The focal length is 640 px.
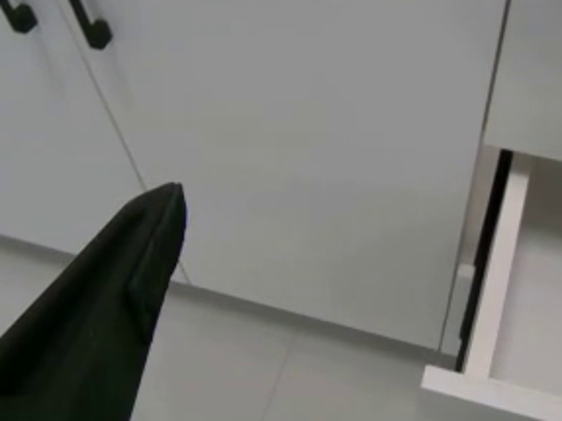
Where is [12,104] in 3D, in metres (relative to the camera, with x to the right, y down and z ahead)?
(-0.287, -0.114, 0.755)

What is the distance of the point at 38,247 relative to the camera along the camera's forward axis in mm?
1193

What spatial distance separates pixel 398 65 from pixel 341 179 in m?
0.165

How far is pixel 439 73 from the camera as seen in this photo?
19.03 inches

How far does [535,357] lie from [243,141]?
35.9cm

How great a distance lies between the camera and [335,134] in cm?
58.5

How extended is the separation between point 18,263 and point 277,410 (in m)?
0.535

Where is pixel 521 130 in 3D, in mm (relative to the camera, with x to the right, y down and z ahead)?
(194, -65, 492)

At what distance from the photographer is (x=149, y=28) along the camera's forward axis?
573 mm

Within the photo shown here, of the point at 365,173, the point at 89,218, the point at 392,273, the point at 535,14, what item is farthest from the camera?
the point at 89,218

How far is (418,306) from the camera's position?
77.7 cm

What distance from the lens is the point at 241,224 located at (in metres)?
0.776

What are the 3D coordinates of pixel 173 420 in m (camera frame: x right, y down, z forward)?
(-0.155, 0.311, 0.966)

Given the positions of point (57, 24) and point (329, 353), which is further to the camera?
point (329, 353)

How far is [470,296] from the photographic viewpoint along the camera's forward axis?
0.681 m

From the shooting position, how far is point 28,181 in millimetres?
889

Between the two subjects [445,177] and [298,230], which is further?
[298,230]

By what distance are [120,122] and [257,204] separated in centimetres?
16.5

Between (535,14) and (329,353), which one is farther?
(329,353)

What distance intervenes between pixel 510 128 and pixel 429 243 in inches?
7.68

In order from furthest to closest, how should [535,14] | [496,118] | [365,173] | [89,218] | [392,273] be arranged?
[89,218], [392,273], [365,173], [496,118], [535,14]

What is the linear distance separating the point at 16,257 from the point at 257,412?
0.522m

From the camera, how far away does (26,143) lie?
81.6 centimetres
